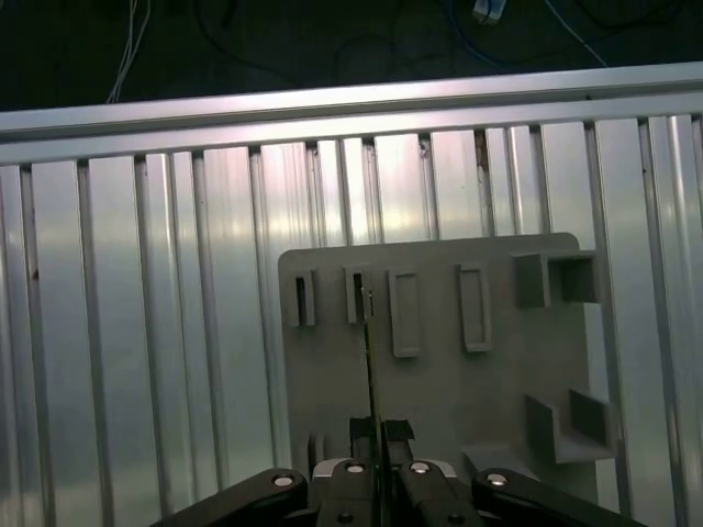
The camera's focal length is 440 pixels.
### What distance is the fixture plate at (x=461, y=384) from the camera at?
Roughly 293 mm from the viewpoint.

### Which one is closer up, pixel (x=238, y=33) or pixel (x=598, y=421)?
Pixel (x=598, y=421).

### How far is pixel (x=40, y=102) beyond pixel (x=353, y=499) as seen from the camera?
1036 mm more distance.

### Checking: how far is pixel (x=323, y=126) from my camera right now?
It's about 305 mm away.

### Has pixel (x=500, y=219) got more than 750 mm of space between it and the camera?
No.

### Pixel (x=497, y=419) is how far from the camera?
I'd say 292 mm.

